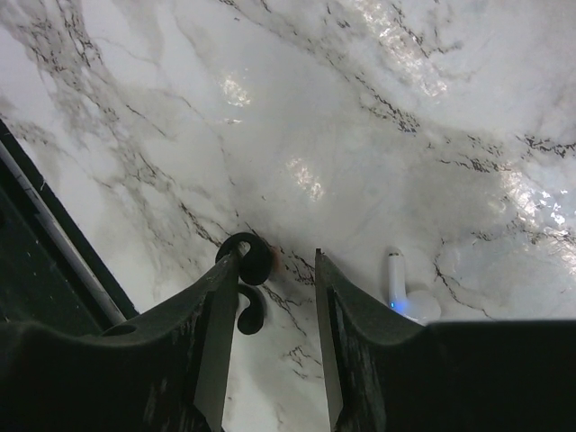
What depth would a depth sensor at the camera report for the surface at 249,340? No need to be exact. Around 0.18 metres
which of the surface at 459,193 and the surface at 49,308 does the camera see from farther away The surface at 49,308
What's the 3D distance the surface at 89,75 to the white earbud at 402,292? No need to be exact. Around 0.18 metres
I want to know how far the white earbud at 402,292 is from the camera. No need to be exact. Around 0.14 metres
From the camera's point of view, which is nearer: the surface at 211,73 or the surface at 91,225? The surface at 211,73
